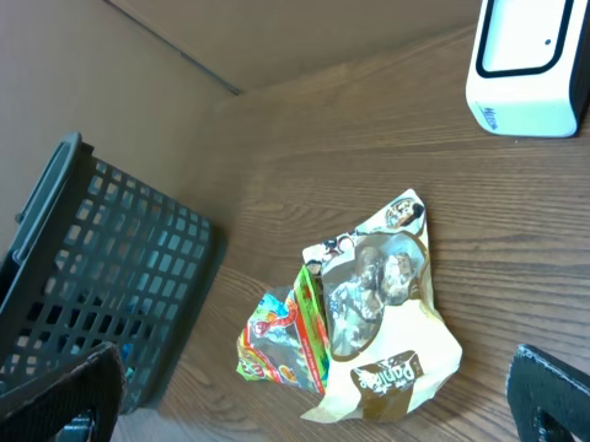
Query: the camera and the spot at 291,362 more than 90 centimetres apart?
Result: No
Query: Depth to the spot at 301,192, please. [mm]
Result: It's roughly 600 millimetres from the lens.
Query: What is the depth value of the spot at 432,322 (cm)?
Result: About 32.9 centimetres.
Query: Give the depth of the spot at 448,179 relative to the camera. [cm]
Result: I'd say 40.9 centimetres.
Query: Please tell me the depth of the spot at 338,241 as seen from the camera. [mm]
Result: Roughly 420 millimetres from the viewpoint.
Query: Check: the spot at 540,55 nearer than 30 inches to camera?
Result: Yes
